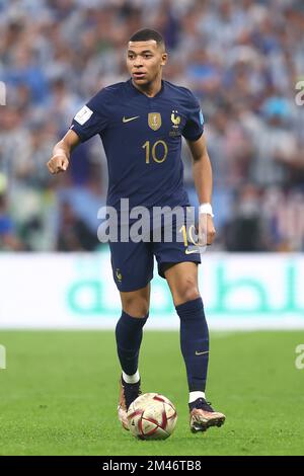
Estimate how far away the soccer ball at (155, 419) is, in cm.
1336.7
